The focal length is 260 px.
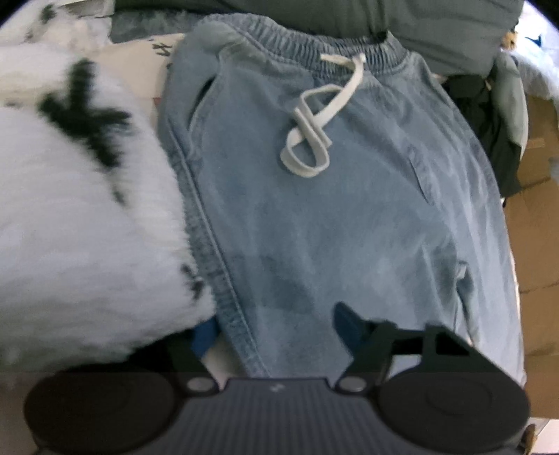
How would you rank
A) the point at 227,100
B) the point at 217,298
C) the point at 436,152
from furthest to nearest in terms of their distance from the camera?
the point at 436,152
the point at 227,100
the point at 217,298

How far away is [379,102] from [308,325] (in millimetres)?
260

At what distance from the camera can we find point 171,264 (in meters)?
0.075

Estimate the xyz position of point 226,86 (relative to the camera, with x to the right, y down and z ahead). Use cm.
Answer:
(-3.9, -11.3, 16.9)

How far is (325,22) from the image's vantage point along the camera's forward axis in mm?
248

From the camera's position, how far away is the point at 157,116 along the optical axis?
0.487 feet

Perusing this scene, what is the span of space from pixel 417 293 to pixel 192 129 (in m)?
0.237

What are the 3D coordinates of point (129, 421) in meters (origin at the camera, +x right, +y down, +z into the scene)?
(-0.032, 0.040, 0.037)

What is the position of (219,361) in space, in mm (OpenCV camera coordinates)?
(-35, 76, 138)

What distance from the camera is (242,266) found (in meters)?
0.145

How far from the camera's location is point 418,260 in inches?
8.79

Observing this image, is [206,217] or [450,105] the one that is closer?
[206,217]

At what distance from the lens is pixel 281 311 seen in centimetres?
15.6

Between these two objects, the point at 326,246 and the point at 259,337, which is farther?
the point at 326,246

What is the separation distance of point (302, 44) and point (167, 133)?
6.83 inches

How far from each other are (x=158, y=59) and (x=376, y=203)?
22.5 centimetres

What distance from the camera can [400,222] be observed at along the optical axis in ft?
0.732

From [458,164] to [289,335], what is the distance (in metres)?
0.355

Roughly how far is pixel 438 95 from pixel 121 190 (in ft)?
1.494

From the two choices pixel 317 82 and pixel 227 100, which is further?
pixel 317 82

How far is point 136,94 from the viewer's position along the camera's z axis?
145 millimetres

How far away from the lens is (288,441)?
0.125 feet

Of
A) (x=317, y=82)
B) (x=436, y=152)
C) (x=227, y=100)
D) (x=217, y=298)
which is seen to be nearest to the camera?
(x=217, y=298)
